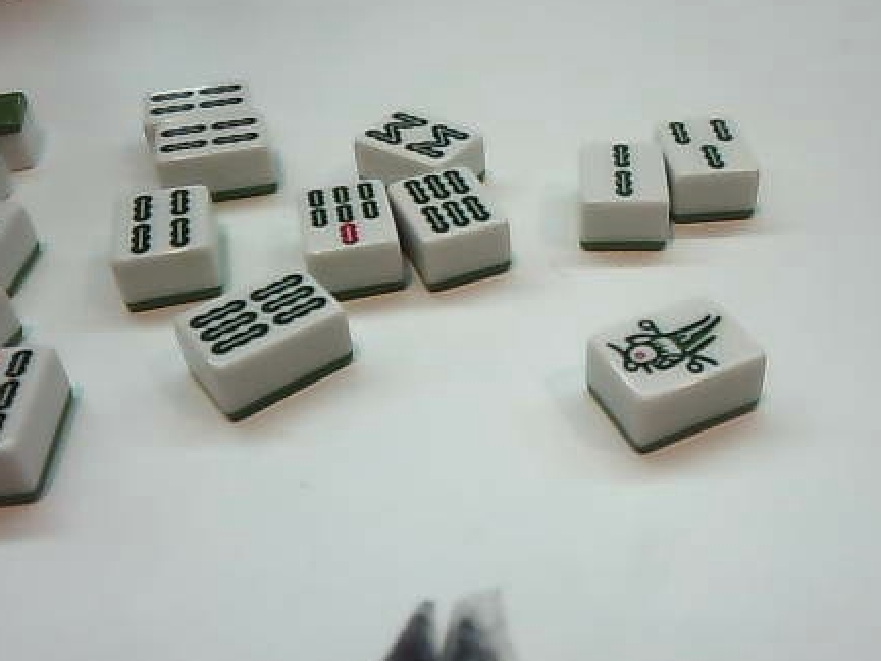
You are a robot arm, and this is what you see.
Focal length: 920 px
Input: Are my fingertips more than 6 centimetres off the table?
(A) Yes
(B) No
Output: A
